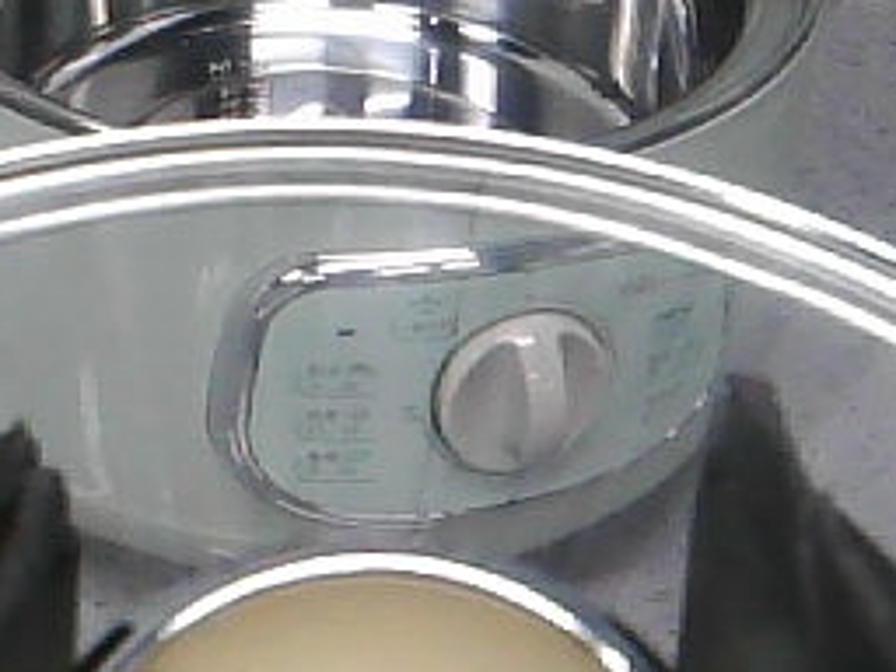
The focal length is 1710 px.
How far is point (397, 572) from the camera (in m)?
0.105
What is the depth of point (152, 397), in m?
0.356
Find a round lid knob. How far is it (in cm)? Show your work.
Position in the image: (526, 379)
Edge pixels: (455, 454), (586, 323)
Apparent size = √((586 − 455)² + (454 − 323)²) = 185 px
Physical size ≈ 4.0 cm
Depth = focal length × physical size ÷ apparent size = 1710 × 4.0 ÷ 185 = 37.0 cm
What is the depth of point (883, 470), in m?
0.466
